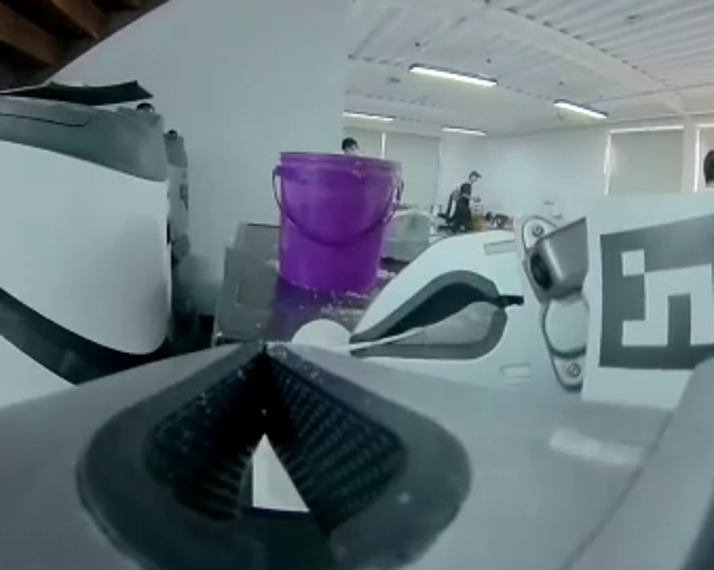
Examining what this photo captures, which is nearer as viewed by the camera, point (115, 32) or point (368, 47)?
point (115, 32)

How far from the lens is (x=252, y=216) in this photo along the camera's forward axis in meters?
1.562

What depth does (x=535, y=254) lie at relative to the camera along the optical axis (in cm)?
14.3

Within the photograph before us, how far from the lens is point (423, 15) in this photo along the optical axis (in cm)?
229.6

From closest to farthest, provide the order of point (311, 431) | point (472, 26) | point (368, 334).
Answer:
point (311, 431) < point (368, 334) < point (472, 26)

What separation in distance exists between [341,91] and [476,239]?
64.28 inches

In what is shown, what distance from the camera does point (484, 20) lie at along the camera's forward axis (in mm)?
2183

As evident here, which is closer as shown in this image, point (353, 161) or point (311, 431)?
point (311, 431)

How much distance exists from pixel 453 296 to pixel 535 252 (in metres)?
0.059

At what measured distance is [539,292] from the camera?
0.152 m

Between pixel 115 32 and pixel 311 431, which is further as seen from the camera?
pixel 115 32

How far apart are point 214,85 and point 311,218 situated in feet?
4.451

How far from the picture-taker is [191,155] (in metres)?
1.311

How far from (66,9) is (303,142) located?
129.5 cm

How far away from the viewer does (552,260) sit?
0.449 ft

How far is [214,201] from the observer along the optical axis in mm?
1450

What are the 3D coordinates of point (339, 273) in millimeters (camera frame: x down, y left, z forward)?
(-13, 21, 392)

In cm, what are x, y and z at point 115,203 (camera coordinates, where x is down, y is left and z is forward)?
(-9.2, 31.4, 33.2)

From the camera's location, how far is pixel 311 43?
1.317 metres

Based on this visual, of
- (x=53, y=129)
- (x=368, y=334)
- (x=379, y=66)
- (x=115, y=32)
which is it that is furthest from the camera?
(x=379, y=66)

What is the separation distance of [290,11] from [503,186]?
4986 millimetres

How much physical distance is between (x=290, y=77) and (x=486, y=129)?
437.7cm

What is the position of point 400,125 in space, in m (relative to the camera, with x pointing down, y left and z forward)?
(-2.326, -0.754, 4.513)
